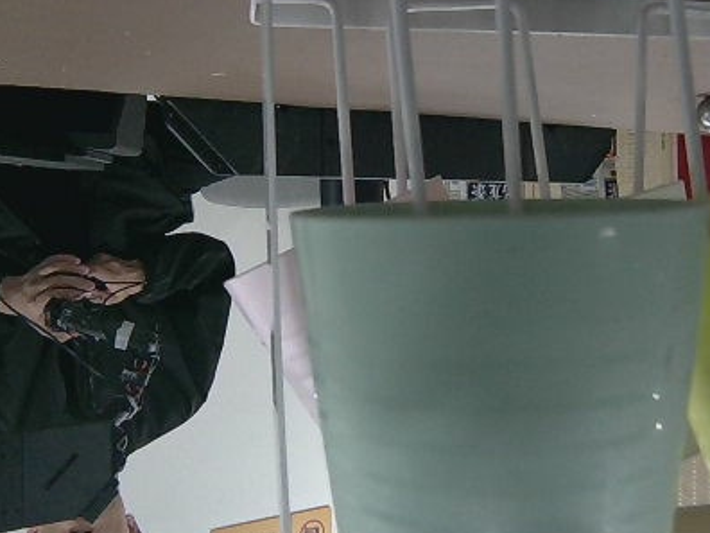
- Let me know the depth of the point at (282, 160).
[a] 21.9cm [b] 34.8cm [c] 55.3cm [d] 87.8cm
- c
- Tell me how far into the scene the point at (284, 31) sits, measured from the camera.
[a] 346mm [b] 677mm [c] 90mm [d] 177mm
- a
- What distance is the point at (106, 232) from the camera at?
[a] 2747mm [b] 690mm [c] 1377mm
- c
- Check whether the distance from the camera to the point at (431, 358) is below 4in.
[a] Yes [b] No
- b
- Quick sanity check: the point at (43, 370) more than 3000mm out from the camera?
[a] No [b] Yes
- a
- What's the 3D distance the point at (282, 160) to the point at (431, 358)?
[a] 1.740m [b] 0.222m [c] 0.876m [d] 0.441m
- d
